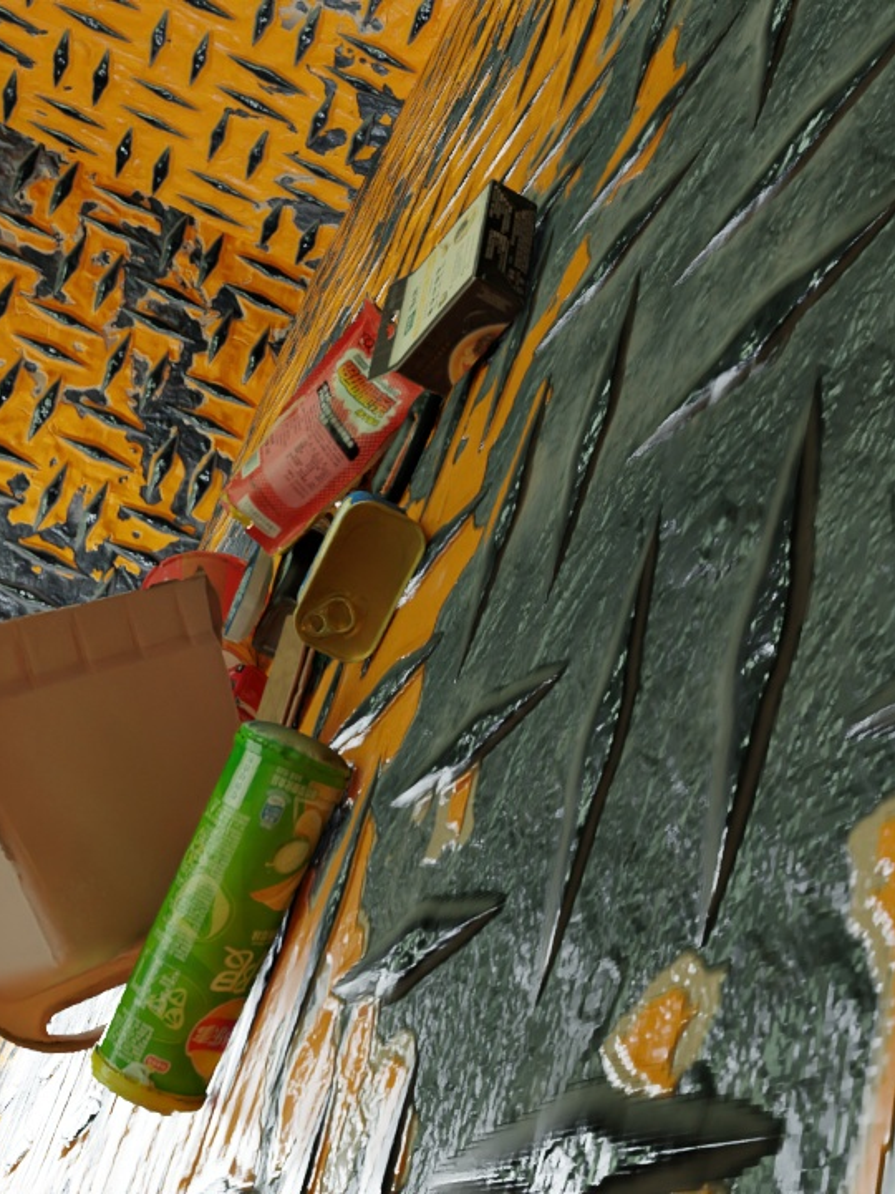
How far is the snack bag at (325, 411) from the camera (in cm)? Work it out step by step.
Opposite edges: (380, 313), (233, 510)
Physical size parallel to the image plane ≈ 20.2 cm
Apparent size = √((380 − 233)² + (510 − 313)²) = 246 px
Focal length ≈ 1520 px
Depth = focal length × physical size / apparent size = 1520 × 20.2 / 246 = 124.8 cm
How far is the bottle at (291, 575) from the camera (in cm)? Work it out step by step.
Opposite edges: (328, 509), (264, 657)
Physical size parallel to the image plane ≈ 14.1 cm
Apparent size = √((328 − 264)² + (657 − 509)²) = 161 px
Depth = focal length × physical size / apparent size = 1520 × 14.1 / 161 = 133.1 cm
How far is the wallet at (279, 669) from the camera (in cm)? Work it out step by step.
Opposite edges: (296, 612), (265, 721)
Physical size parallel to the image plane ≈ 8.7 cm
Apparent size = √((296 − 265)² + (721 − 612)²) = 113 px
Depth = focal length × physical size / apparent size = 1520 × 8.7 / 113 = 117.0 cm
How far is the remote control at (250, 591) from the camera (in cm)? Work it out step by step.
Opposite edges: (268, 552), (234, 643)
Physical size parallel to the image plane ≈ 8.2 cm
Apparent size = √((268 − 234)² + (643 − 552)²) = 97 px
Depth = focal length × physical size / apparent size = 1520 × 8.2 / 97 = 128.5 cm
